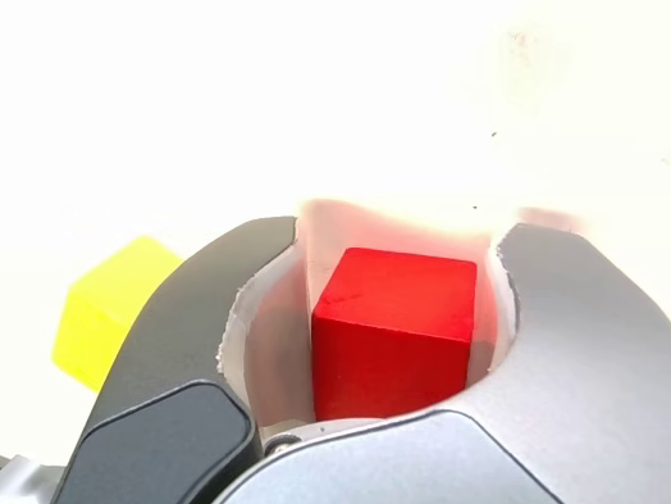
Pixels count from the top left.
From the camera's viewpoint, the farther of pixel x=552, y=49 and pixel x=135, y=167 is pixel x=135, y=167.
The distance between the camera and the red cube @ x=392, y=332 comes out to 4.6 inches.
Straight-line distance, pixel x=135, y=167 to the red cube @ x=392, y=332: 4.4 inches.
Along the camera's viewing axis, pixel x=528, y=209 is 5.5 inches out.
